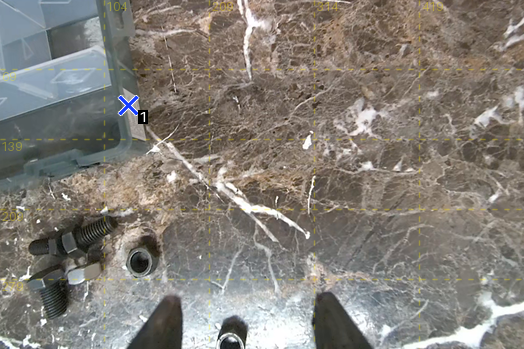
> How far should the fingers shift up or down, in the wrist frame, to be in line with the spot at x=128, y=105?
Roughly 0.8 in up.
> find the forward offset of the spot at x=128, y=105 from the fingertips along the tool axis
5.2 in ahead.
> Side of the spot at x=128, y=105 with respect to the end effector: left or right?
Left for the spot at x=128, y=105.
